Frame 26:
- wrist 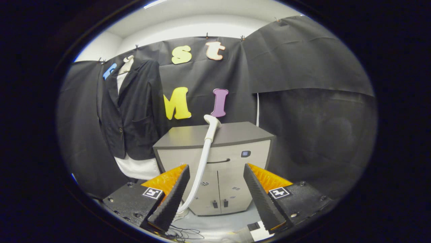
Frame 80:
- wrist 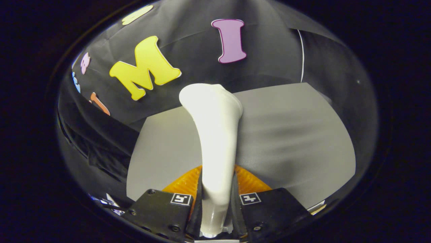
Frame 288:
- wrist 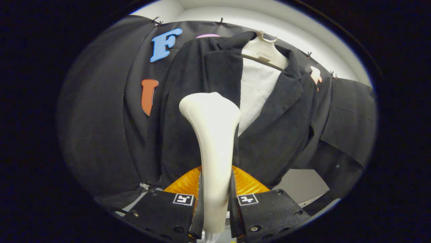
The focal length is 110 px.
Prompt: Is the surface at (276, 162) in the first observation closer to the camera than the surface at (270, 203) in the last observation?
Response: No.

